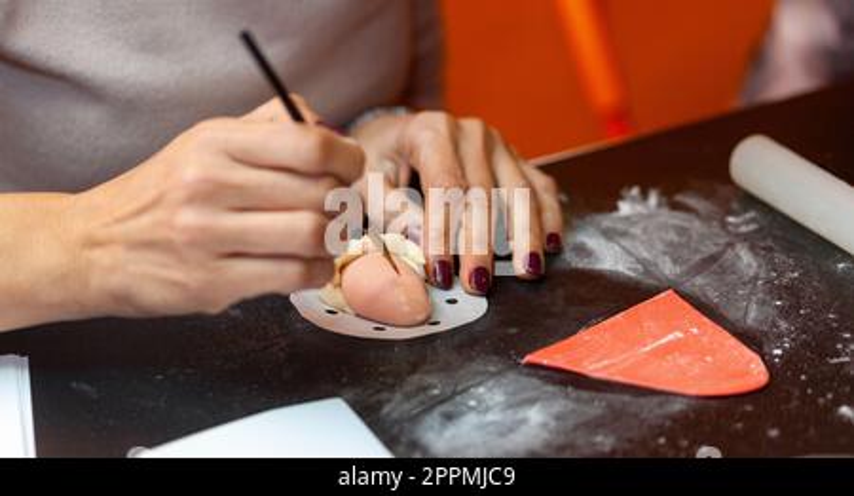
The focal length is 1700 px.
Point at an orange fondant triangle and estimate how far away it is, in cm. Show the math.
Pixel: (659, 352)
Edges: (530, 354), (761, 362)
Size in the image = √((761 - 530)² + (362 - 354)²) = 231 px
Physical size ≈ 10.5 cm
Depth = focal length · physical size / size in the image = 1700 · 10.5 / 231 = 77.3 cm
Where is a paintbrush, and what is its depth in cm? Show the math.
Pixel: (297, 116)
Edges: (241, 31), (399, 274)
Size in the image = √((399 - 241)² + (274 - 31)²) = 290 px
Physical size ≈ 11.9 cm
Depth = focal length · physical size / size in the image = 1700 · 11.9 / 290 = 69.8 cm
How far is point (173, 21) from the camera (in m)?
0.902
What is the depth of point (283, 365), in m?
0.773
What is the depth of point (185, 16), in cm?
90.3
